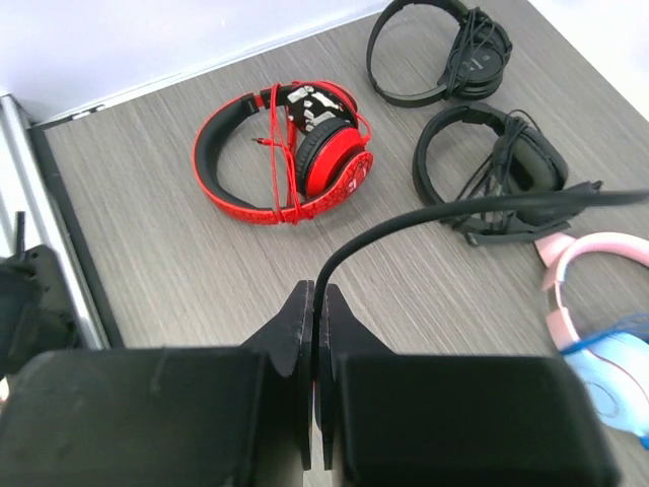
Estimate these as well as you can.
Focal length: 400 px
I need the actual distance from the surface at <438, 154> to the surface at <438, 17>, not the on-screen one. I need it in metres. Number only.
0.241

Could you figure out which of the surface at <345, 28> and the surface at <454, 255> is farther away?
surface at <345, 28>

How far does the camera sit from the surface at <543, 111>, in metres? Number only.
0.528

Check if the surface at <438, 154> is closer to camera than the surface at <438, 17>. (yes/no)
yes

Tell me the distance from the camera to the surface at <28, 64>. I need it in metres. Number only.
0.457

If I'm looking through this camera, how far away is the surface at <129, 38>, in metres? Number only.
0.485

